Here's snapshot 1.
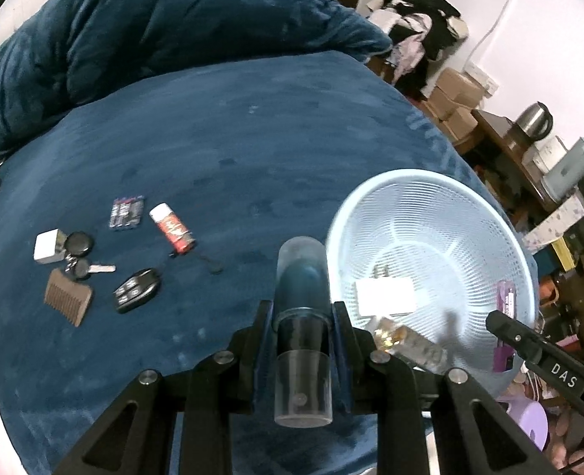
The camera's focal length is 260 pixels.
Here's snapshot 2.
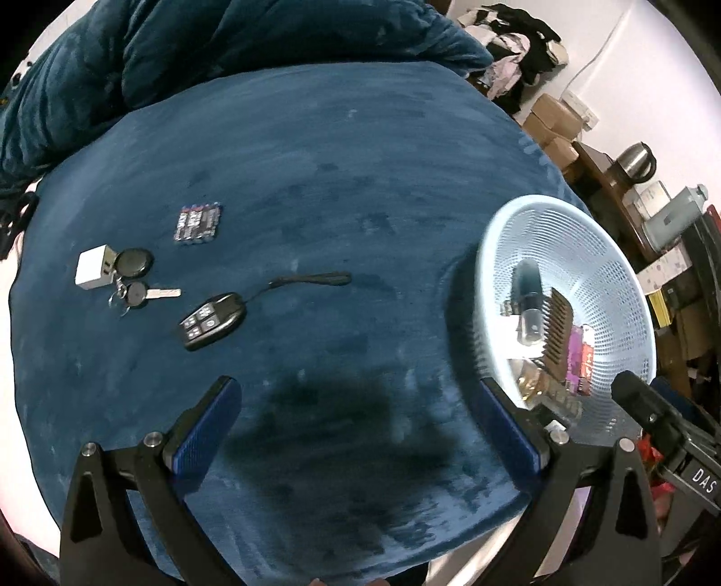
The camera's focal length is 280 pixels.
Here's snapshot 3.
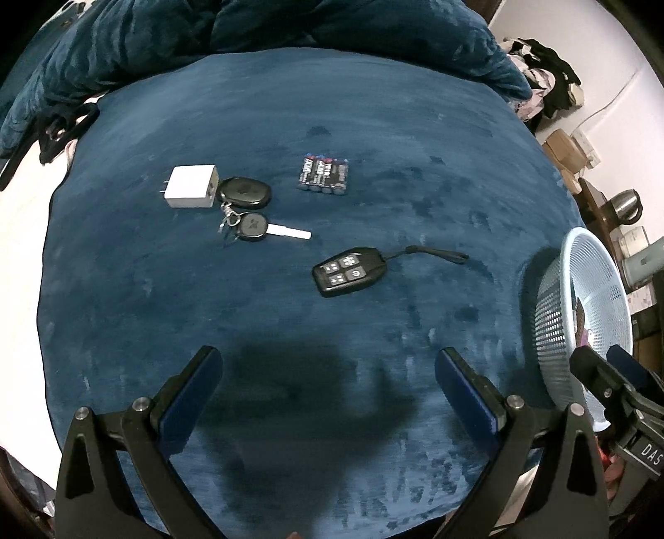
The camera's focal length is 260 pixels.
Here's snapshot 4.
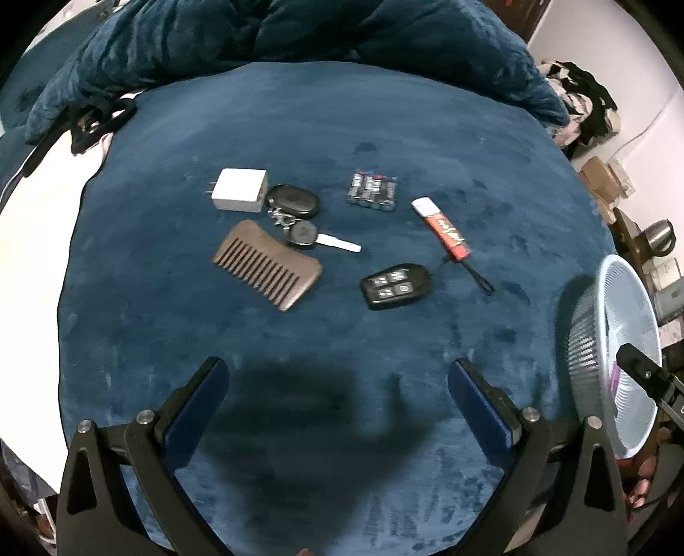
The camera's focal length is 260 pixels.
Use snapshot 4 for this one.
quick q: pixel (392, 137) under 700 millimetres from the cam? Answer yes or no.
Yes
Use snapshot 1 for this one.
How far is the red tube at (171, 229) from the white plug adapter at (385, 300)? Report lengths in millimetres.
248 millimetres
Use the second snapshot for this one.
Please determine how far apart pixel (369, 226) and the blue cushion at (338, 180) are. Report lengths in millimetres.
73 millimetres
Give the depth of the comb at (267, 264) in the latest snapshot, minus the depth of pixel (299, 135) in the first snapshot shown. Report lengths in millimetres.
-182 millimetres
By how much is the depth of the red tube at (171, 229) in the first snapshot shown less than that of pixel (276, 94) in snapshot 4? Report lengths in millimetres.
73 millimetres
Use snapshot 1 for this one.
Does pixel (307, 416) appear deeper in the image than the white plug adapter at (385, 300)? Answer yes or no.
No
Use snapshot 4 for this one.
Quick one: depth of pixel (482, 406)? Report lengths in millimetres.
76 millimetres
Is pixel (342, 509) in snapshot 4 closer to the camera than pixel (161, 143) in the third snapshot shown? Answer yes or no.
Yes
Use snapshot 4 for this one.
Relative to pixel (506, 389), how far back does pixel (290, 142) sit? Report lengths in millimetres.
102 millimetres
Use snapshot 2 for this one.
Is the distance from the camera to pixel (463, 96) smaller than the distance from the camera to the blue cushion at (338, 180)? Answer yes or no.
No
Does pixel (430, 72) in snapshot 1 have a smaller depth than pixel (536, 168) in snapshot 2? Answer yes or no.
No
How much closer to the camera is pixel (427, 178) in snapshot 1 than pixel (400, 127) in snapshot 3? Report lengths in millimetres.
47 millimetres
